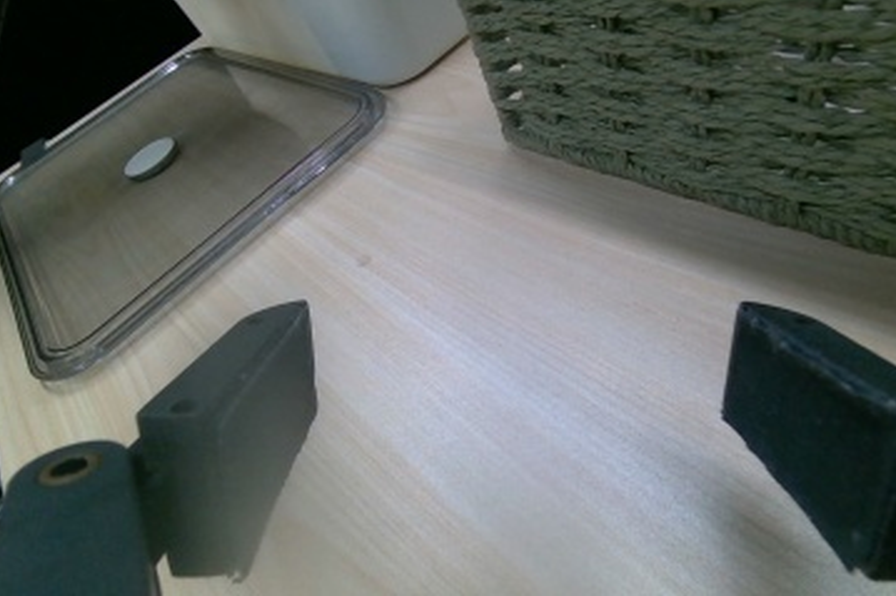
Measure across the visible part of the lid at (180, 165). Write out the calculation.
Real size ~ 20.4 cm
Opposite edges: (14, 301), (296, 71)
Apparent size = sqrt((296 - 14)**2 + (301 - 71)**2) = 364 px
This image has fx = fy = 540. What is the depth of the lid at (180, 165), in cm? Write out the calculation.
Depth = focal length * real size / apparent size = 540 * 20.4 / 364 = 30.3 cm
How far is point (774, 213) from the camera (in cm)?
15.4
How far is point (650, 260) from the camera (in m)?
0.165
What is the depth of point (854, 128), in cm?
12.3
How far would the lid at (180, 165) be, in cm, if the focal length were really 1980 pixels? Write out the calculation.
Depth = focal length * real size / apparent size = 1980 * 20.4 / 364 = 111.0 cm
